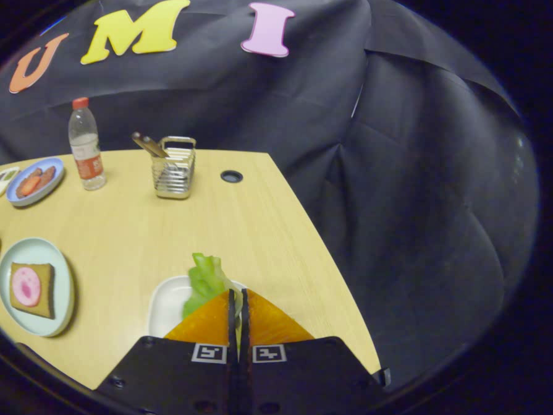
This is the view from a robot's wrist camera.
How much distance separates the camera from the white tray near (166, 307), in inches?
7.5 inches.
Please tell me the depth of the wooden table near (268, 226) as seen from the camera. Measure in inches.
14.3 inches.
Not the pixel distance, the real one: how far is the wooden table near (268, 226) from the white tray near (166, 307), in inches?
9.2 inches.
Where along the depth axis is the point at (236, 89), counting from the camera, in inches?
21.8 inches.
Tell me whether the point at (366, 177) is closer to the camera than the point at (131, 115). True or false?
False.
